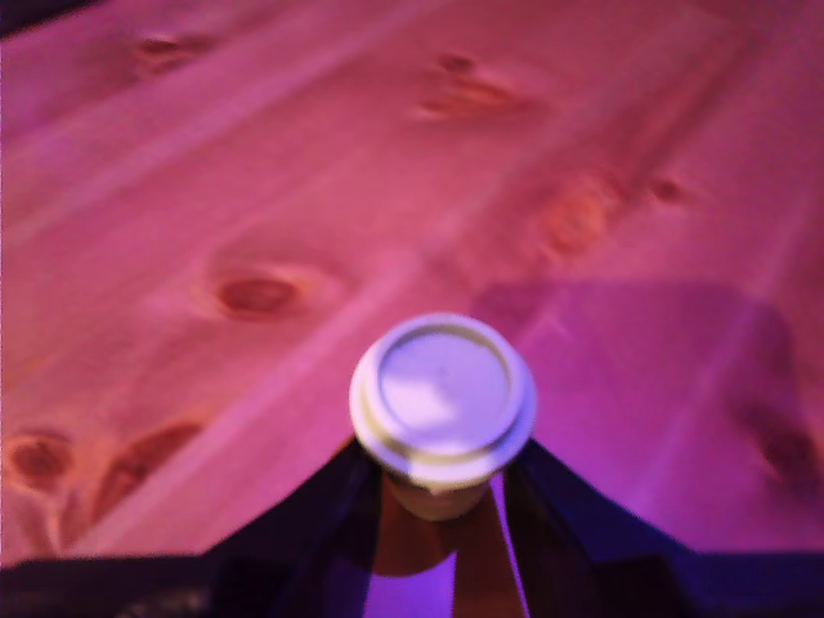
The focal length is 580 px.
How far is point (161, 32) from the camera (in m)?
0.257
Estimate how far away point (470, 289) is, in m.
0.179
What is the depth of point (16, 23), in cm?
24.4
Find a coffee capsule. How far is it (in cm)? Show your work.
Position in the image: (442, 393)
Endpoints: (379, 339), (505, 464)
Span in pixels = √((505 − 379)² + (464 − 339)²) = 177 px
True span ≈ 3.3 cm
Distance = focal length × true span ÷ span in pixels = 580 × 3.3 ÷ 177 = 10.8 cm
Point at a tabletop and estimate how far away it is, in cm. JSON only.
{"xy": [258, 195], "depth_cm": 19.9}
